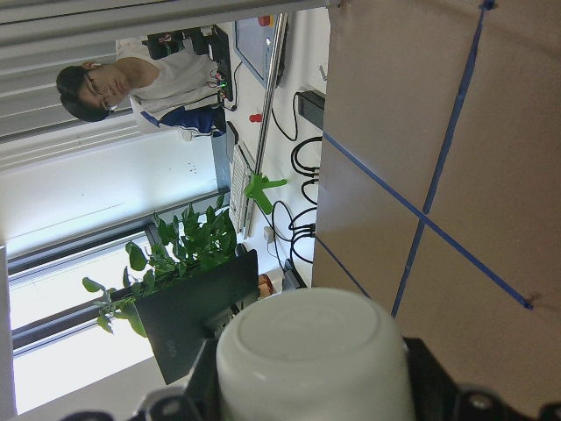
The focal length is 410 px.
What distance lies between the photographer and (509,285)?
0.439 meters

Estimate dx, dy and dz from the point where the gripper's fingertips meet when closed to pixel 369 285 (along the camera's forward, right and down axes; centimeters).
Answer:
(54.9, 14.0, 7.3)

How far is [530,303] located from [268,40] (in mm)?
666

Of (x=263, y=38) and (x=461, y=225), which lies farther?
(x=263, y=38)

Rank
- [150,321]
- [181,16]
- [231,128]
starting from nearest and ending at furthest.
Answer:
[181,16], [150,321], [231,128]

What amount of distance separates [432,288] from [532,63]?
1.035ft

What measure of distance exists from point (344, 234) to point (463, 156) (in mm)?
318

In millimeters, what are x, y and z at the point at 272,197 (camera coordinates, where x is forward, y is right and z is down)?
(1202, -30, -38)

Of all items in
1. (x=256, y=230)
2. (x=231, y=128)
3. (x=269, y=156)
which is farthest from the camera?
(x=256, y=230)

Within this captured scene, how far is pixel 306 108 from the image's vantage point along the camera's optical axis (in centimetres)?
80.4

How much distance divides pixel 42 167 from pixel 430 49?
3592mm

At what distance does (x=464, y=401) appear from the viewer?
0.107m

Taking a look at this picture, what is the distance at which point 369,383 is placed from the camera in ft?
0.351

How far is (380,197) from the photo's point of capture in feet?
1.959

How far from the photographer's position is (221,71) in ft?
3.937

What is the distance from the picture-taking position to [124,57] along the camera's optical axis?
1.456 meters

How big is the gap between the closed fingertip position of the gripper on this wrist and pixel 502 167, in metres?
0.331

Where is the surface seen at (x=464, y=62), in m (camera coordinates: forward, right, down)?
(0.402, 0.180, -0.146)

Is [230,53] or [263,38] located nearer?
[263,38]

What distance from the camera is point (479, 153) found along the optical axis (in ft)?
1.380

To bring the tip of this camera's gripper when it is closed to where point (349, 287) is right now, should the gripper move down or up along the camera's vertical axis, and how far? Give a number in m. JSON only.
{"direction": "down", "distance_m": 0.089}

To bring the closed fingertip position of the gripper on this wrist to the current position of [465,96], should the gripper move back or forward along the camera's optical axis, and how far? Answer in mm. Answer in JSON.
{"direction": "forward", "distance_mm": 254}

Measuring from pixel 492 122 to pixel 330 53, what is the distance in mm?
277

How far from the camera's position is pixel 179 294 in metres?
0.974

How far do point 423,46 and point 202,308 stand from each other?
0.832 meters

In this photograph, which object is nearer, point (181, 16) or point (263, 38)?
point (181, 16)

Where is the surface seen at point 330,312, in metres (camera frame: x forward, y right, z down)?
(0.131, 0.016, 0.033)
